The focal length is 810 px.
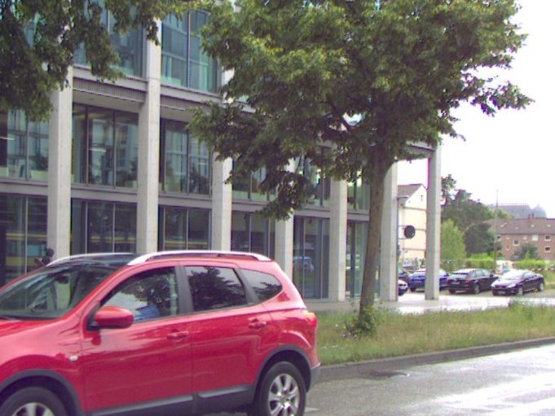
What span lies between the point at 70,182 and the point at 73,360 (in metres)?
19.2

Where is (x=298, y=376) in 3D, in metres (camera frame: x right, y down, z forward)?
(0.18, 1.51, 7.66)

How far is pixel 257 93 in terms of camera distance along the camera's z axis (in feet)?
58.2

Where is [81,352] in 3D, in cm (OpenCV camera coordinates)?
(-139, 100, 563)

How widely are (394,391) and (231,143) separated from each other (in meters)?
8.87

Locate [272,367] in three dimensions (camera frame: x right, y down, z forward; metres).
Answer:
(-0.05, 1.38, 7.37)

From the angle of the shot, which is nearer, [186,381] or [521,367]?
[186,381]

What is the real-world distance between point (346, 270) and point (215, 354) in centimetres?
2923

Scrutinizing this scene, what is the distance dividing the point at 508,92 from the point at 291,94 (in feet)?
16.6

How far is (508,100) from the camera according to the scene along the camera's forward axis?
18284 millimetres

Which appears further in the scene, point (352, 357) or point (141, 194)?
point (141, 194)

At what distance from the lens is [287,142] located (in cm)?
1534

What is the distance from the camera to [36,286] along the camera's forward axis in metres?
7.17

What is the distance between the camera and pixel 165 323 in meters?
6.32

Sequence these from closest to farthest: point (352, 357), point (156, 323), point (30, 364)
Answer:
1. point (30, 364)
2. point (156, 323)
3. point (352, 357)

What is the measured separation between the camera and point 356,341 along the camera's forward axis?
1517 cm

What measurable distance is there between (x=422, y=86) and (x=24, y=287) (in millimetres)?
10392

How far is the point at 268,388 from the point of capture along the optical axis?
7.34 m

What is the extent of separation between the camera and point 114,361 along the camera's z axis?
587 centimetres

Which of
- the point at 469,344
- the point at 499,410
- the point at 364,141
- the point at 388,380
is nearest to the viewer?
the point at 499,410

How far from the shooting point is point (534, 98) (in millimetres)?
18056

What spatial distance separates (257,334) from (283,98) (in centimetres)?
865

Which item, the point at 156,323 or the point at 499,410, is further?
the point at 499,410
